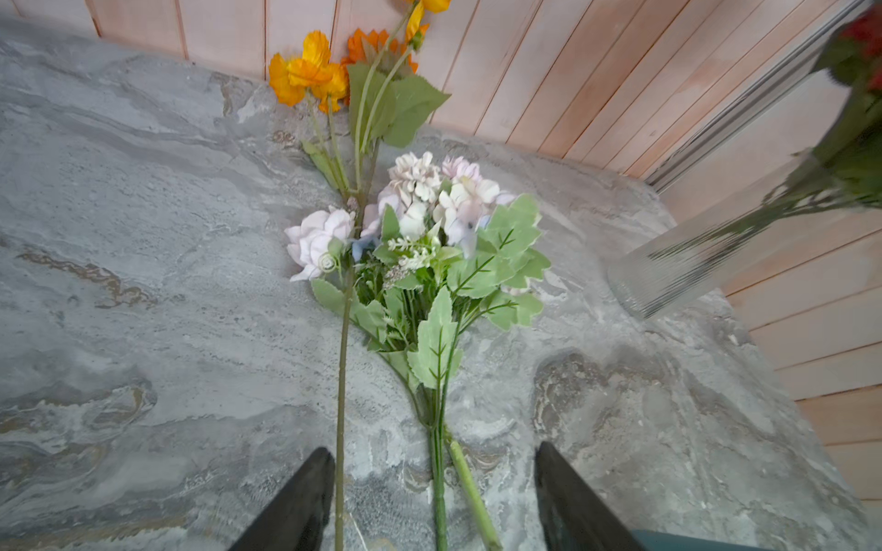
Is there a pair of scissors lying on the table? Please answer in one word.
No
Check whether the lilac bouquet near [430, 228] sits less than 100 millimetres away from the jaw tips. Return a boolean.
false
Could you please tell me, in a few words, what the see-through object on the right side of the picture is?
A clear vase
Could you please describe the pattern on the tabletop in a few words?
Grey marble-like veining
